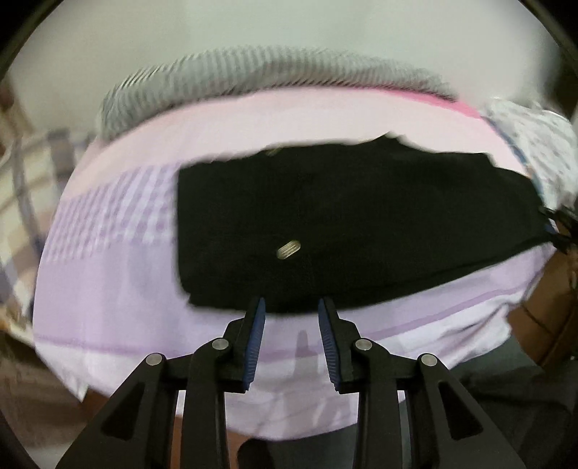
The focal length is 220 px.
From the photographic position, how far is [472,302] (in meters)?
0.176

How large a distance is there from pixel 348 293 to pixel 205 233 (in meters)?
0.148

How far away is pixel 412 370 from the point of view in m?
0.064

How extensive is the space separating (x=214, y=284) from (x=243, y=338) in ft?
0.395

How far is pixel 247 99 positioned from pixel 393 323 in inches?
17.66

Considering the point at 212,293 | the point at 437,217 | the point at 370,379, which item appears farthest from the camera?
the point at 437,217

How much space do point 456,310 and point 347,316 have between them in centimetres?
12.2

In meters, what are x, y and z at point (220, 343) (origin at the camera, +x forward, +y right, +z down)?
(0.076, -0.027, 0.038)

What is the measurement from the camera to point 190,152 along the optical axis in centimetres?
29.6

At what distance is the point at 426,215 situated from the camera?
22.8 centimetres

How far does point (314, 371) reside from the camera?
0.158m

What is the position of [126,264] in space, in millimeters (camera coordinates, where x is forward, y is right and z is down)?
(206, -191, 24)

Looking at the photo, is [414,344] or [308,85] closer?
[414,344]

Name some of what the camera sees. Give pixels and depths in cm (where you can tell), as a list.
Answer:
- black pants (361, 224)
- bed sheet (119, 296): 18.8 cm
- striped bolster (253, 72): 33.9 cm
- small metal button (288, 250): 20.1 cm

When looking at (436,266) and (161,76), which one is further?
(161,76)

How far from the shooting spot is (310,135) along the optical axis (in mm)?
314

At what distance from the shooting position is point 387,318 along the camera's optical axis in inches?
7.06

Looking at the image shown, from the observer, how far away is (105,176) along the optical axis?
10.97 inches
